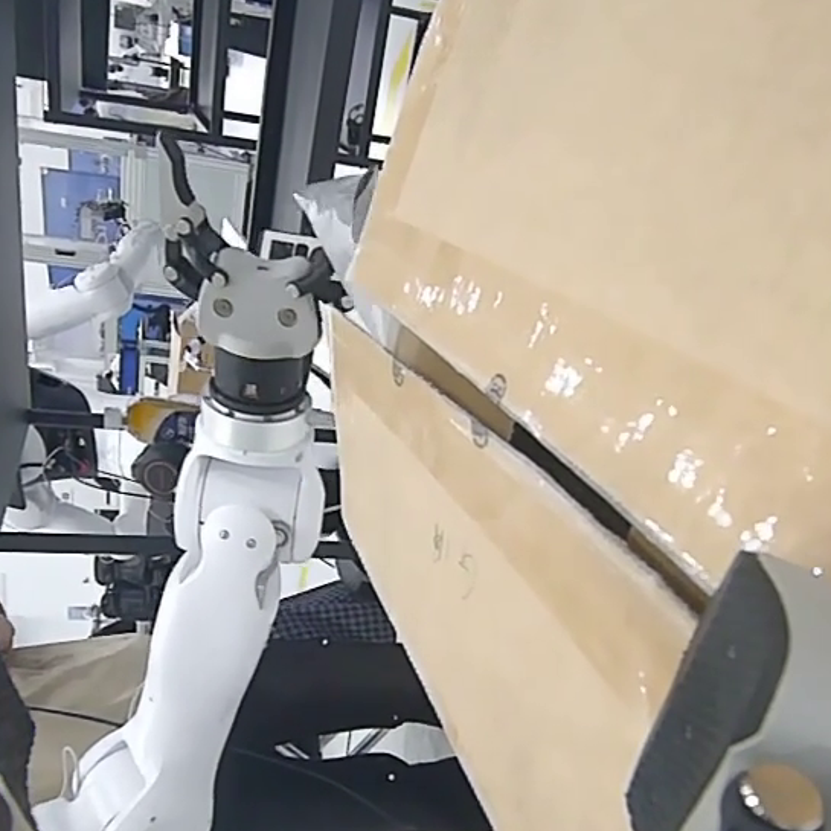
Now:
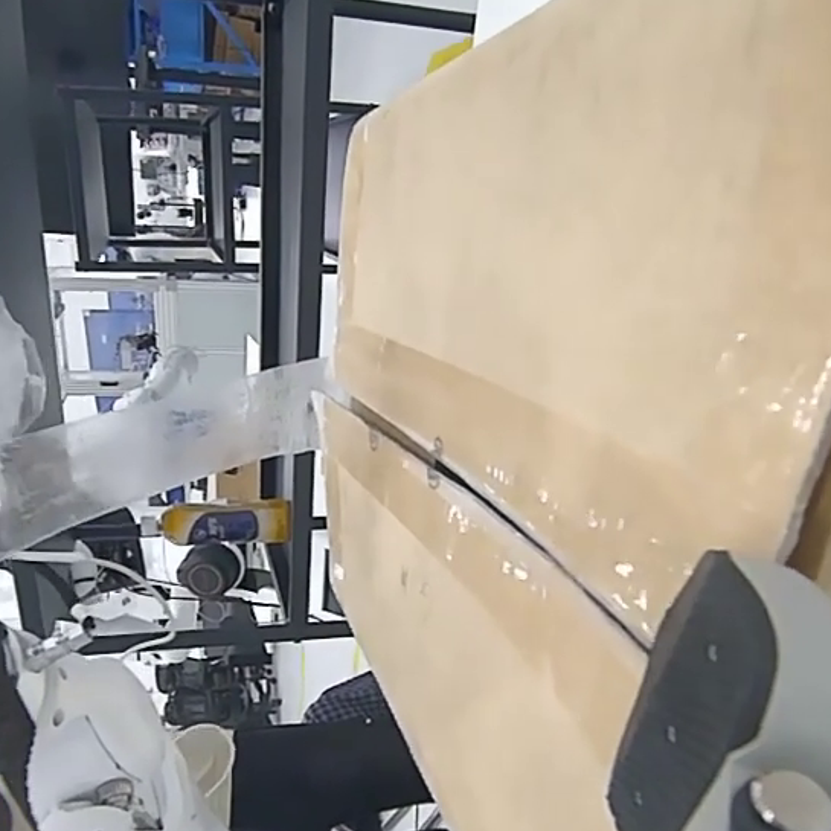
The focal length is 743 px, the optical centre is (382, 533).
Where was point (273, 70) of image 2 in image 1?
out of view
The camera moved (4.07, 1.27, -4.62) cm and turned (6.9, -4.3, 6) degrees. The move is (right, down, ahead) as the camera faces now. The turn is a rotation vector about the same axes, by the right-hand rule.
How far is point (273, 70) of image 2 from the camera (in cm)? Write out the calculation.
Match in image 1: out of view, so can't triangulate
Depth by eye ≈ 94.6 cm
